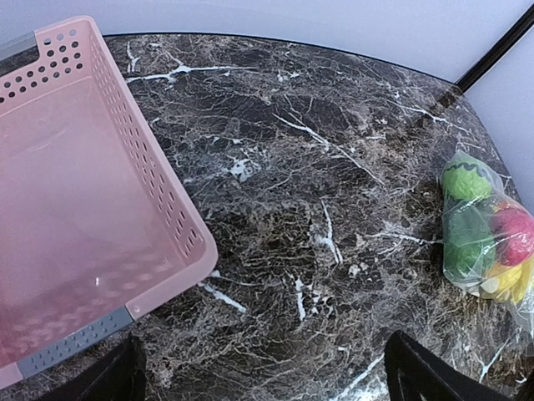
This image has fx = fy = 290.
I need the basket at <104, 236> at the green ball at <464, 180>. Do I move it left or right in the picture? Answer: right
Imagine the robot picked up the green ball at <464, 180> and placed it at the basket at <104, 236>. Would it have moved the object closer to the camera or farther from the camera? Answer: closer
